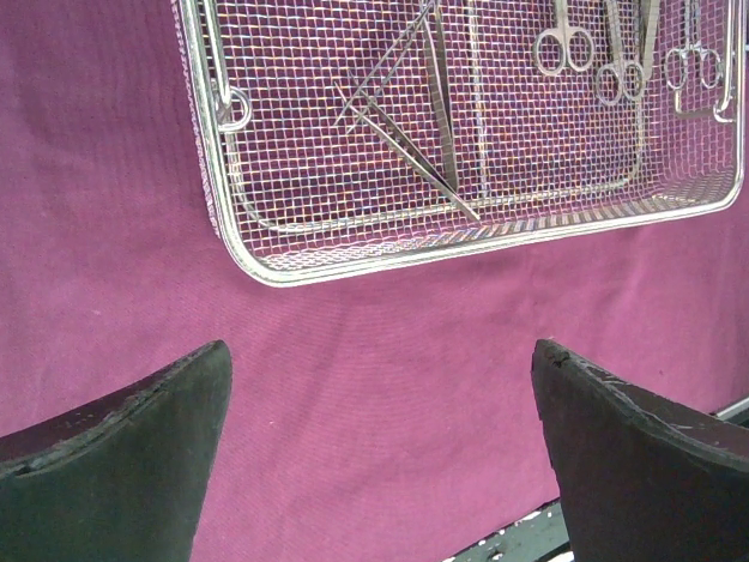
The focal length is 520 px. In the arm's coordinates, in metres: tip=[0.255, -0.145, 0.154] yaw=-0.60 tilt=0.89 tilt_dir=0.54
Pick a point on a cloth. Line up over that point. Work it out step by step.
Cloth: pixel (60, 278)
Going straight down, the gripper lands at: (262, 300)
Error right in the image ≈ -0.092 m
Error up in the image ≈ 0.016 m
Image right, in the arm's axes = (cos(yaw), sin(yaw)) = (cos(-0.60), sin(-0.60)) = (0.825, -0.565)
Image up, in the arm's axes = (-sin(yaw), cos(yaw)) = (0.565, 0.825)
Move = error right * image right + error up * image up = -0.092 * (0.825, -0.565) + 0.016 * (0.565, 0.825) = (-0.067, 0.065) m
Goal = tip + move = (0.255, -0.145) + (-0.067, 0.065) = (0.188, -0.080) m
Length of the move = sqrt((-0.067)^2 + 0.065^2) = 0.093 m
Lined up before the move (within 0.02 m)? 0.093 >= 0.02, so no
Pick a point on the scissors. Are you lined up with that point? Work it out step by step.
Scissors: pixel (561, 32)
Going straight down, the gripper lands at: (262, 300)
Error right in the image ≈ 0.204 m
Error up in the image ≈ 0.170 m
Image right, in the arm's axes = (cos(yaw), sin(yaw)) = (cos(-0.60), sin(-0.60)) = (0.825, -0.565)
Image up, in the arm's axes = (-sin(yaw), cos(yaw)) = (0.565, 0.825)
Move = error right * image right + error up * image up = 0.204 * (0.825, -0.565) + 0.170 * (0.565, 0.825) = (0.264, 0.025) m
Goal = tip + move = (0.255, -0.145) + (0.264, 0.025) = (0.519, -0.120) m
Length of the move = sqrt(0.264^2 + 0.025^2) = 0.265 m
Lined up (within 0.02 m)? 0.265 >= 0.02, so no
